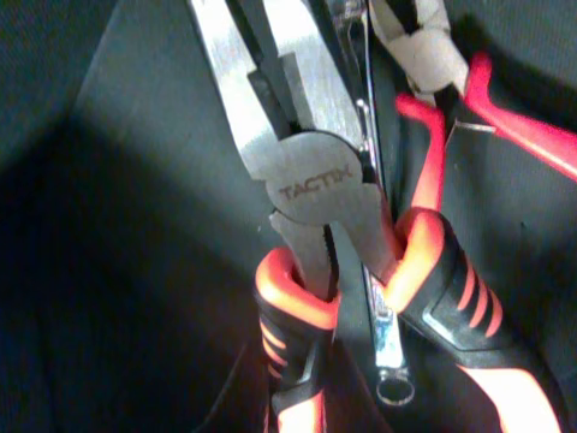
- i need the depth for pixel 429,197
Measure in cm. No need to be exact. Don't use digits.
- Eleven centimetres.
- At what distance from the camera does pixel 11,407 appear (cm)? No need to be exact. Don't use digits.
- Eleven centimetres.
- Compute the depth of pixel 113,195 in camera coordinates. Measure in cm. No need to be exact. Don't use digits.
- Fourteen centimetres.
